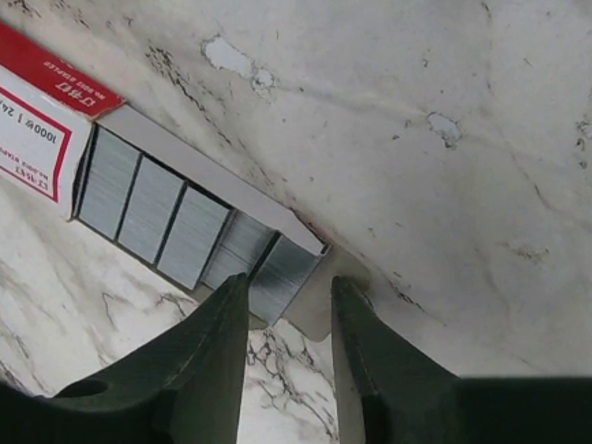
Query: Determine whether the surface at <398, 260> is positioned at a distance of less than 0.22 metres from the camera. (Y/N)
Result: Y
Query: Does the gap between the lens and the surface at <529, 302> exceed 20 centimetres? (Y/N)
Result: N
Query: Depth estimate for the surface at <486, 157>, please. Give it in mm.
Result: Approximately 118 millimetres
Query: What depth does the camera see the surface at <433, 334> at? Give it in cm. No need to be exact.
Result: Approximately 15 centimetres
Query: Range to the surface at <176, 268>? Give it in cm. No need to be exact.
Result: Approximately 16 centimetres
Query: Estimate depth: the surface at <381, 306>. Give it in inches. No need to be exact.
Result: Approximately 6 inches
